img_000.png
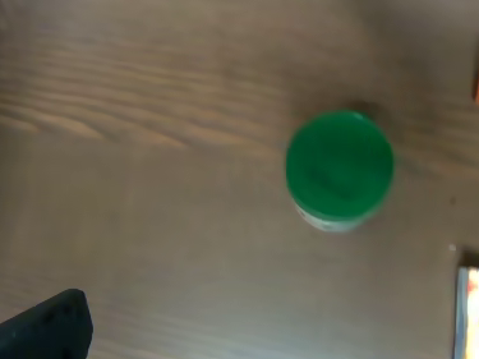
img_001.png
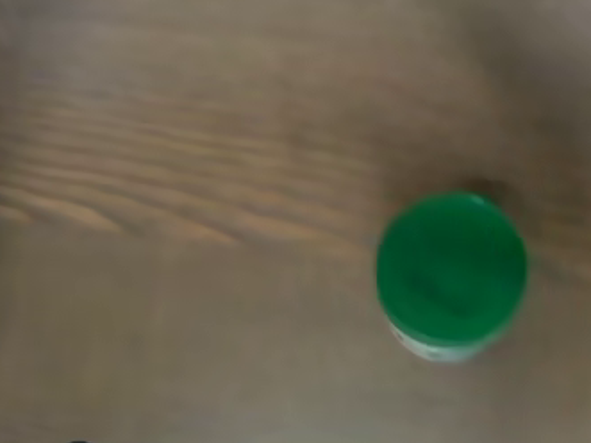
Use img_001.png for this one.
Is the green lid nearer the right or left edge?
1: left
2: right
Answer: 2: right
